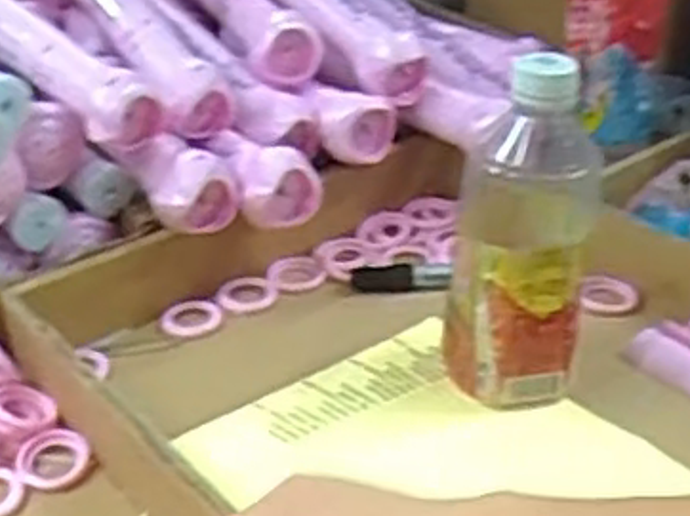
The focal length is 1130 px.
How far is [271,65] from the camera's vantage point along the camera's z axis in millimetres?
766

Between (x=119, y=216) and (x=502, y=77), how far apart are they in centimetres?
30.0

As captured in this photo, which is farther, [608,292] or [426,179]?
[426,179]

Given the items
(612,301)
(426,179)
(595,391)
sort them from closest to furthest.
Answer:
(595,391), (612,301), (426,179)

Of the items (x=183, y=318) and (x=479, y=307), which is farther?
(x=183, y=318)

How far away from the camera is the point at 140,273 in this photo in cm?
68.8

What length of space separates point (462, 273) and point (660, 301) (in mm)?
172

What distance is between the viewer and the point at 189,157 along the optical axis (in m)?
0.668

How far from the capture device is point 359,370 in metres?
0.636

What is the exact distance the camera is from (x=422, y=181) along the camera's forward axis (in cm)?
80.5

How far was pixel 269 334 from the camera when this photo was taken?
697 mm

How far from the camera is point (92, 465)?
573 millimetres

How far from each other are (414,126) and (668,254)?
18.9 cm

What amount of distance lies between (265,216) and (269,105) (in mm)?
103

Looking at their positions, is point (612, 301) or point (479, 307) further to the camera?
point (612, 301)

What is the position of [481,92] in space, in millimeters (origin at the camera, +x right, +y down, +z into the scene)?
(94, -115, 800)

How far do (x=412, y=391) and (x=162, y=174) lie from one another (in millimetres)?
202

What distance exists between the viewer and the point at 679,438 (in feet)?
2.021

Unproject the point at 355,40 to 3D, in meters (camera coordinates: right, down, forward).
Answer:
(0.007, -0.148, 0.773)

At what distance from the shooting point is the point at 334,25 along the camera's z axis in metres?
0.782

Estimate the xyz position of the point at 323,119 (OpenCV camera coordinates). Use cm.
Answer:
(-1.5, -9.2, 75.1)

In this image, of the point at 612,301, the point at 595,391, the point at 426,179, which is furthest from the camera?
the point at 426,179

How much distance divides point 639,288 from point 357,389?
20.6 cm
